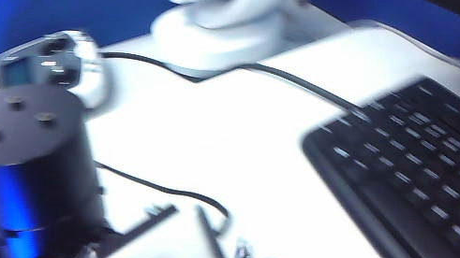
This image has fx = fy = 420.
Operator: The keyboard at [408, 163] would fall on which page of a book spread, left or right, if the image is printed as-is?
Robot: Right.
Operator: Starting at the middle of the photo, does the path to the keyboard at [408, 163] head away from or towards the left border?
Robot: Away from.
